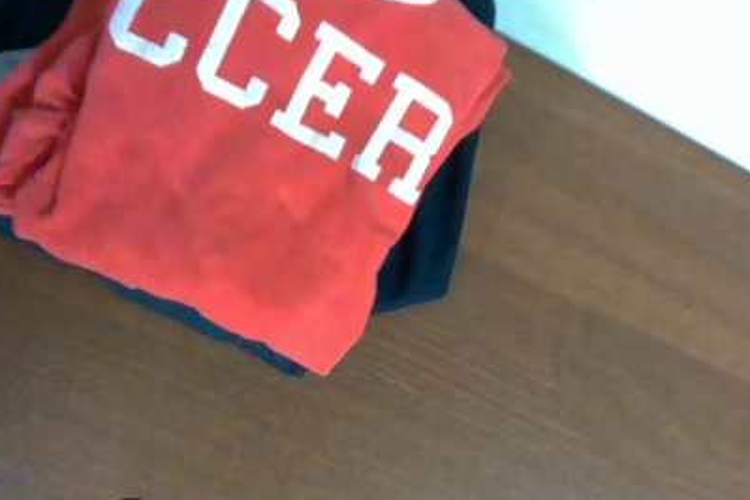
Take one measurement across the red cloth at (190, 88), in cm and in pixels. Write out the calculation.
True span ~ 17.8 cm
Opposite edges: (67, 18), (410, 215)
Span in pixels = sqrt((410 - 67)**2 + (215 - 18)**2) = 396 px
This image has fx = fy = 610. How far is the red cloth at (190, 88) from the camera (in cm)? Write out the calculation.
Depth = focal length * true span / span in pixels = 610 * 17.8 / 396 = 27.4 cm
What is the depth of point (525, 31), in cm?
41.3
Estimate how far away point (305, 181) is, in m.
0.273
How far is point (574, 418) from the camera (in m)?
0.414
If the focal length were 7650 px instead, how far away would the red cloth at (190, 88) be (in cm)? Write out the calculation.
Depth = focal length * true span / span in pixels = 7650 * 17.8 / 396 = 343.9 cm
